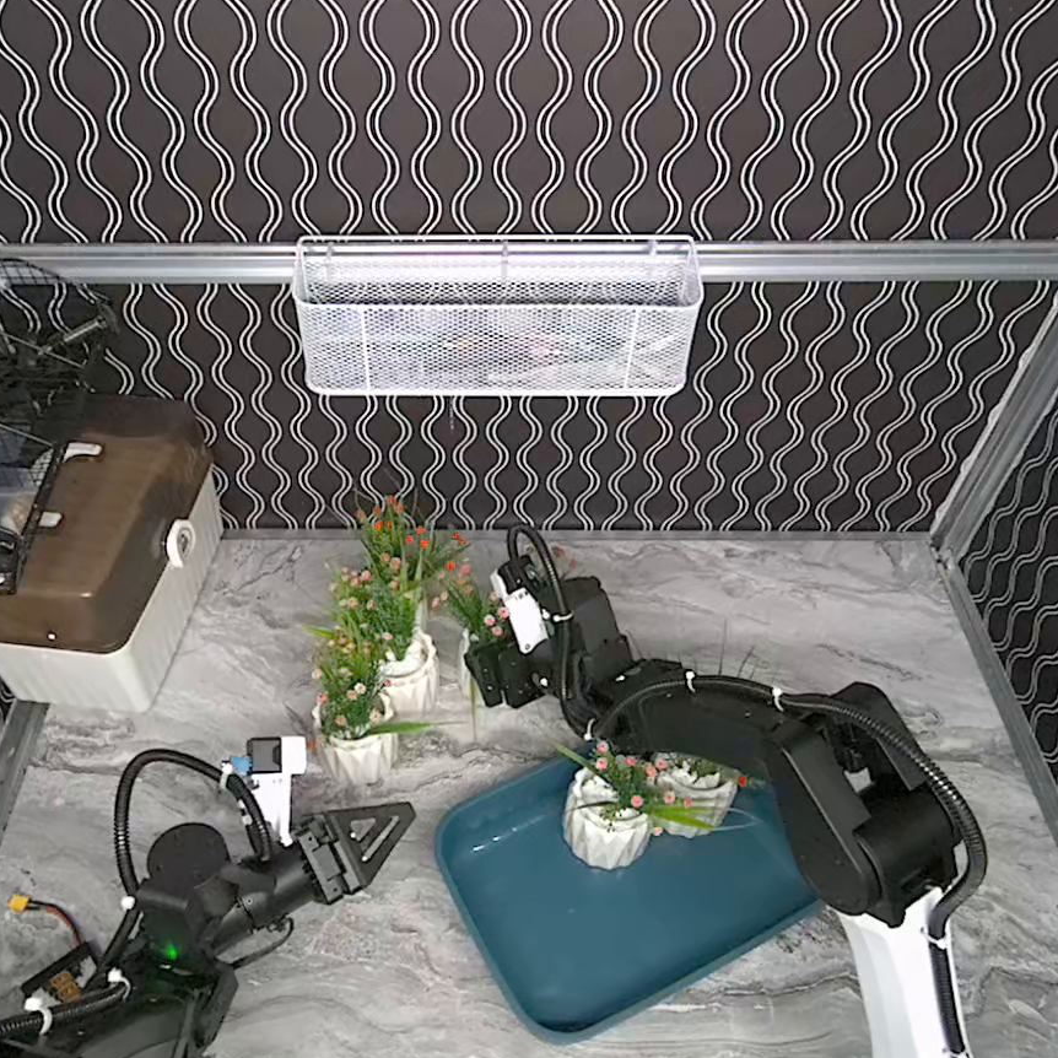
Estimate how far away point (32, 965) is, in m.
0.872
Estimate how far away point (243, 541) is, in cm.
122.3
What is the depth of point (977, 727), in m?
1.040
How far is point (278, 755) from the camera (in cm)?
76.3
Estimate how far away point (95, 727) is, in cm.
103.6
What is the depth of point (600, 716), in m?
0.782
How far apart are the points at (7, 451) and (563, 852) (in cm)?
69.3
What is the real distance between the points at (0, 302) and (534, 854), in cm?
82.0
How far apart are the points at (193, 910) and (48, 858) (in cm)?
37.1
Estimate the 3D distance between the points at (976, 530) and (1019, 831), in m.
0.440
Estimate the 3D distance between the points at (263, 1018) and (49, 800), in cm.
34.2
